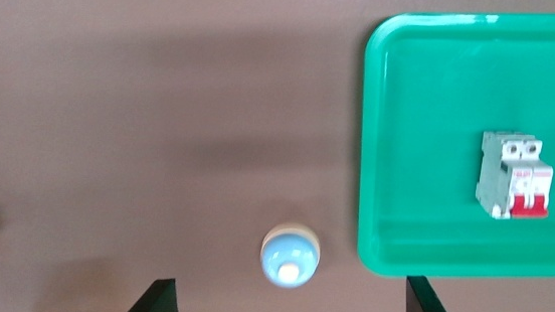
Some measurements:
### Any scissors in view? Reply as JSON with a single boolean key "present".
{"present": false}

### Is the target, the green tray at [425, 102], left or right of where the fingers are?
To center on the green tray at [425, 102], the arm must translate right.

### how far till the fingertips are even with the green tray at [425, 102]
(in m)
The gripper's remaining advance to be level with the green tray at [425, 102] is 0.225 m.

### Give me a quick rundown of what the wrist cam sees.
A brown surface with a green tray at the right, holding a grey and white circuit breaker with red at its lower end. A small round light-blue object with a pale spot and a tan rim sits on the surface outside the tray. Two dark gripper fingertips show at the bottom edge.

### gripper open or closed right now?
Open, fingertips well apart.

